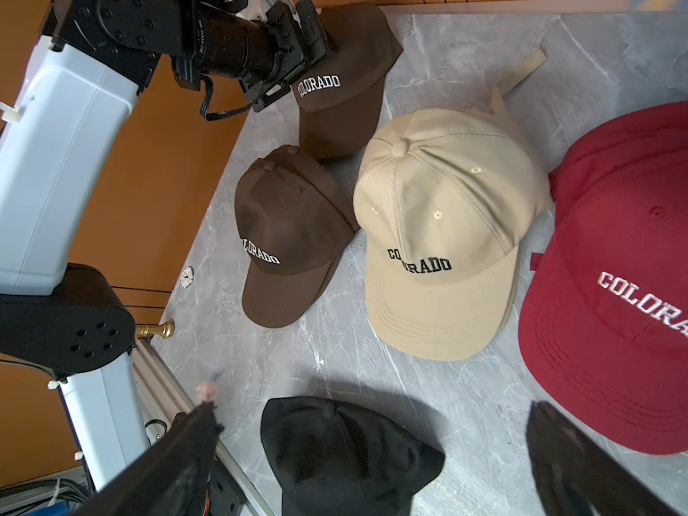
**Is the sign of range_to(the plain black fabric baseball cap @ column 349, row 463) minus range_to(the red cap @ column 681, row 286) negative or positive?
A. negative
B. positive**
B.

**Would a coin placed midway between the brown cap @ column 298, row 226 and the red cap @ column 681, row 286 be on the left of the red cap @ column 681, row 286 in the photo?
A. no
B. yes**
B.

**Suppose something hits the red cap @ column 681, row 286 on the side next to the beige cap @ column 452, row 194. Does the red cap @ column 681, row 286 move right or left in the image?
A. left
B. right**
B.

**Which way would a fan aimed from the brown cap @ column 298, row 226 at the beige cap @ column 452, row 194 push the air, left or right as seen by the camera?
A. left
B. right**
B.

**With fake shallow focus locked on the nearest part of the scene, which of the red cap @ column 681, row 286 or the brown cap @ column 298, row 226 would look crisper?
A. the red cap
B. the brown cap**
A.

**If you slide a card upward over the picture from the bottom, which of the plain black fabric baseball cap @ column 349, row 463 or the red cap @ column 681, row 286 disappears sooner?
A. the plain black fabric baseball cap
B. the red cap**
A.

